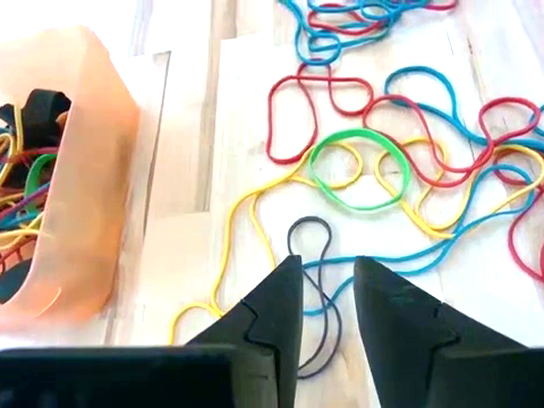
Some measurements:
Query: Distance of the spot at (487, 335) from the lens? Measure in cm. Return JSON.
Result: {"result_cm": 5.9}
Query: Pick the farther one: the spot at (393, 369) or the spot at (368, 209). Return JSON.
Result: {"result": "spot at (368, 209)"}
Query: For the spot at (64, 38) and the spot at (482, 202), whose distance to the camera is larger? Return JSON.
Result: {"result": "spot at (64, 38)"}
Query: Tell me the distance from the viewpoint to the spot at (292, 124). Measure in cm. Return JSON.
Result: {"result_cm": 25.2}
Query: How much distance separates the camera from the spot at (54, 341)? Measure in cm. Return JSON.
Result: {"result_cm": 22.6}
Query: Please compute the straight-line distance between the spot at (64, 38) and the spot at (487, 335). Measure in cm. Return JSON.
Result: {"result_cm": 28.9}
